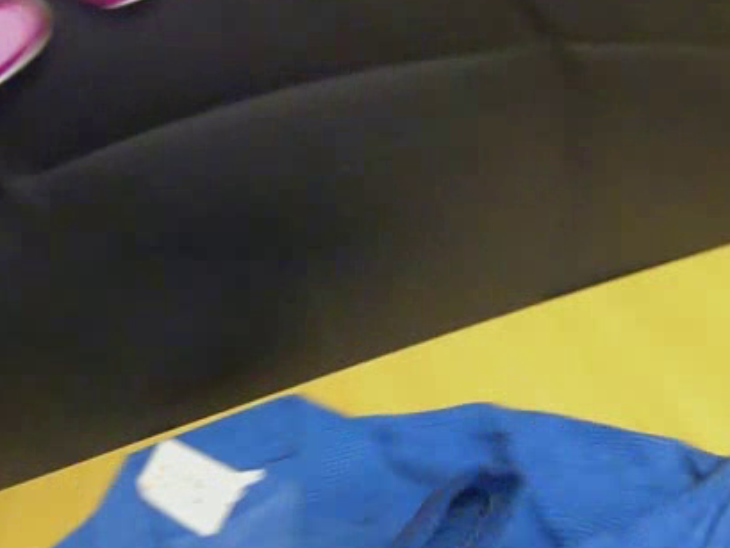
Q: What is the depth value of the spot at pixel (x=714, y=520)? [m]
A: Looks like 0.229 metres.
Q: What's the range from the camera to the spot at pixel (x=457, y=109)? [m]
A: The camera is 0.342 metres from the spot at pixel (x=457, y=109).
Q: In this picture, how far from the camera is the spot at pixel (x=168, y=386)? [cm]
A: I'd estimate 40.7 centimetres.
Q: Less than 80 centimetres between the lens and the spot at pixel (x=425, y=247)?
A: yes
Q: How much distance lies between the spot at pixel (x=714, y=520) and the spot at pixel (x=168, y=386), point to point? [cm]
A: Roughly 38.1 centimetres in a straight line.
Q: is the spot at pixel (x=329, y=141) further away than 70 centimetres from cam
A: no
